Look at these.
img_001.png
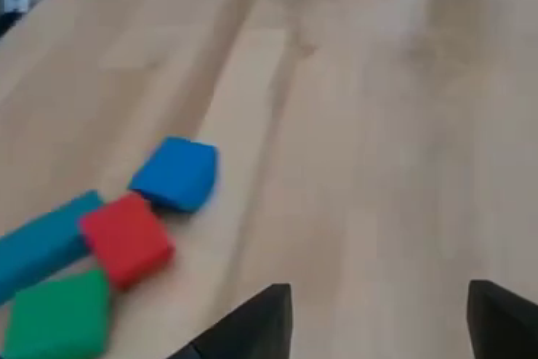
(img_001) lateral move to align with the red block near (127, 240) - 4.0 in left
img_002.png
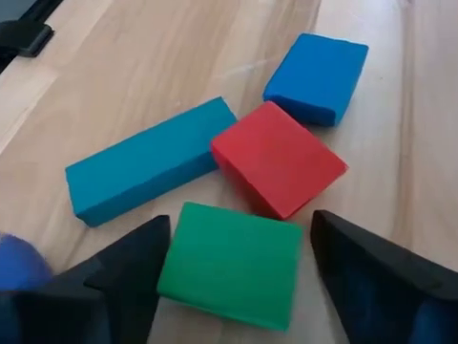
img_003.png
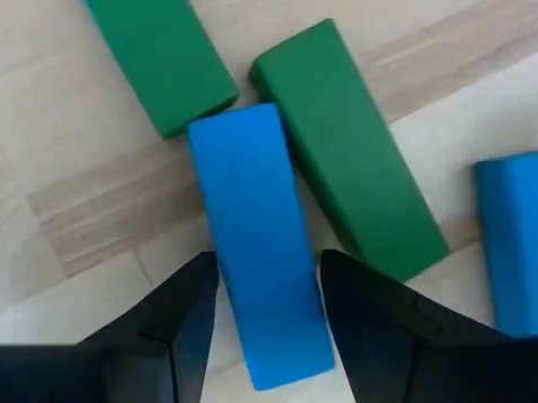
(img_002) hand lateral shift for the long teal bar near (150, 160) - 1.3 in left
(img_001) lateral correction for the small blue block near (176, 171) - 3.4 in left
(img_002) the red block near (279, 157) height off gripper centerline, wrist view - 1.1 in up
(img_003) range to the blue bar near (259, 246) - 3.6 in
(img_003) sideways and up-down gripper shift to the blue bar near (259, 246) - 0.1 in left, 0.5 in up
